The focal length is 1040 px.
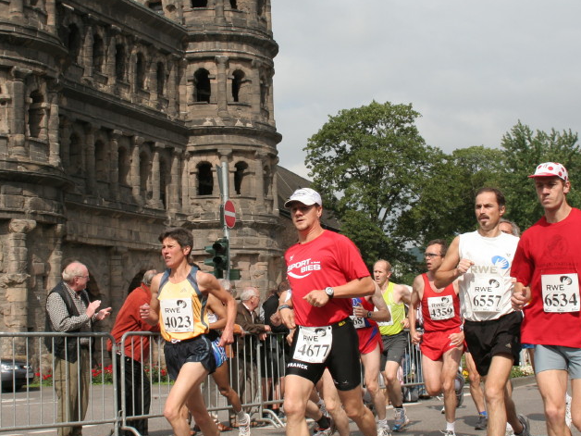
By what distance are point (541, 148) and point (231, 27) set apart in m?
20.4

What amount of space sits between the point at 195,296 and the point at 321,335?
1578 millimetres

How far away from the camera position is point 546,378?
6.55 meters

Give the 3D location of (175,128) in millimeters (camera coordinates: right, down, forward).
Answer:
(-4418, -3442, 39597)

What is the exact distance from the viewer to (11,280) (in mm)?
27687

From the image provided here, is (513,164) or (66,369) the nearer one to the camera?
(66,369)

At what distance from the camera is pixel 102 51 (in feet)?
118

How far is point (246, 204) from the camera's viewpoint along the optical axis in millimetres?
40364

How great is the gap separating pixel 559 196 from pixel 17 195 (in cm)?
2307

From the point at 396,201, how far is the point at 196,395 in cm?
4393

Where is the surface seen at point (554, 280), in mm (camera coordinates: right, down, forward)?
(1691, 396, 6658)

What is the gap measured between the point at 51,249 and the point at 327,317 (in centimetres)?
2327

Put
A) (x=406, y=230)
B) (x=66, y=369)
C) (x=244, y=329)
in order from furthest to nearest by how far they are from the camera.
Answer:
1. (x=406, y=230)
2. (x=244, y=329)
3. (x=66, y=369)

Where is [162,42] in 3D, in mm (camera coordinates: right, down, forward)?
(-4906, -6730, 39432)

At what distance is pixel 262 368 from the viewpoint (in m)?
14.3

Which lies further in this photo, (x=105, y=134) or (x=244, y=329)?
(x=105, y=134)

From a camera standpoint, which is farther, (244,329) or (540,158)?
(540,158)

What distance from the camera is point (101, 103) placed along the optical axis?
116ft

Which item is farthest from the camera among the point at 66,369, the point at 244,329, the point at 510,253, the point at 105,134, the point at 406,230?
the point at 406,230

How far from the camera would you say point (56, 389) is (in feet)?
37.3

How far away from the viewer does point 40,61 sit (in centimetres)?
2893

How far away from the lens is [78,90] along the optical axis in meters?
34.0

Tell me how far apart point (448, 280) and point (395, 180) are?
142 ft
